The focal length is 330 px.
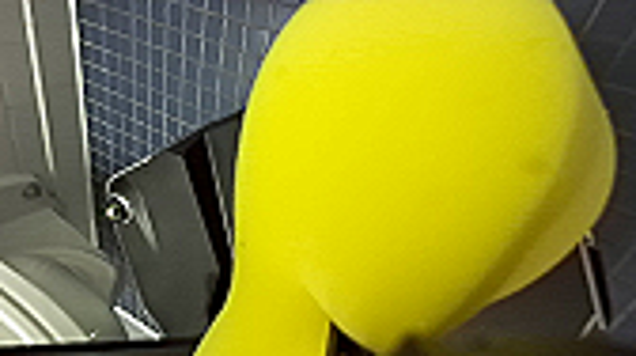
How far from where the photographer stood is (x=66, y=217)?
106.8 centimetres

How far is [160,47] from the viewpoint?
77.7cm

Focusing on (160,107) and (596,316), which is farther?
(160,107)

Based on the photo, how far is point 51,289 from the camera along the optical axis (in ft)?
1.966

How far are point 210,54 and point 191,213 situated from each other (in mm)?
403

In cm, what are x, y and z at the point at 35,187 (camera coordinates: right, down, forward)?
(-77.3, 1.8, 93.0)

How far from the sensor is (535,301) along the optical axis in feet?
0.991

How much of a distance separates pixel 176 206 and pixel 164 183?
0.039m

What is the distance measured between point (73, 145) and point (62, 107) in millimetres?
124

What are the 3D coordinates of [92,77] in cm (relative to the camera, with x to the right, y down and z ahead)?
(-61.0, -29.2, 92.7)

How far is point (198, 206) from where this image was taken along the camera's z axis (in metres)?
0.478

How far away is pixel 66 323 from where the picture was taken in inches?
22.18

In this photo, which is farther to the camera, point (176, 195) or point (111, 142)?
point (111, 142)

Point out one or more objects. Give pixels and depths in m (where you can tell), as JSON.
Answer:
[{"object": "sponge", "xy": [418, 160]}, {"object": "tiled floor", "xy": [160, 77], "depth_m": 0.811}]

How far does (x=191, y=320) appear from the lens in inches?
21.44

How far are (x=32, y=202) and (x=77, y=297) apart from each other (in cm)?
49.2

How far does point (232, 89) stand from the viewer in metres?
0.724

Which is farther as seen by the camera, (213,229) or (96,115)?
(96,115)
